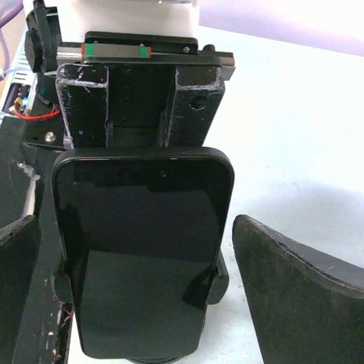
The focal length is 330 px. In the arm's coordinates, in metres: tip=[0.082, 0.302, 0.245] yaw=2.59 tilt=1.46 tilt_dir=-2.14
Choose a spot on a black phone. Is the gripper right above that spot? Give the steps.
Black phone: at (142, 251)
Spot straight below the gripper: (134, 221)
Offset right in the picture ≈ 0.003 m
Offset up in the picture ≈ -0.013 m
Picture right, in the arm's axes = (cos(yaw), sin(yaw)) = (cos(2.59), sin(2.59)) = (-0.852, 0.524)
Picture up, in the arm's axes = (-sin(yaw), cos(yaw)) = (-0.524, -0.852)
Move = offset right · picture right + offset up · picture up = 0.003 · (-0.852, 0.524) + (-0.013) · (-0.524, -0.852) = (0.004, 0.013) m
Goal = tip + move = (0.082, 0.302) + (0.004, 0.013) = (0.086, 0.315) m
Length of the move = √(0.004² + 0.013²) = 0.014 m
Lined up (within 0.02 m)? 0.014 < 0.02, so yes
